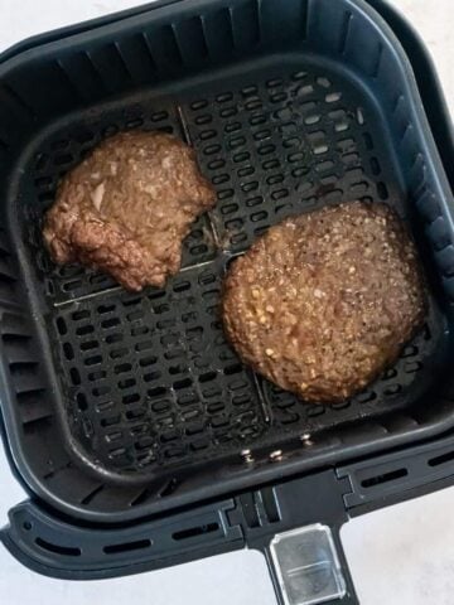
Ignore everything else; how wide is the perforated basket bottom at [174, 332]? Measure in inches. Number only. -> 9.5
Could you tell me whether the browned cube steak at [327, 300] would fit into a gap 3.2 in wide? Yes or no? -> no
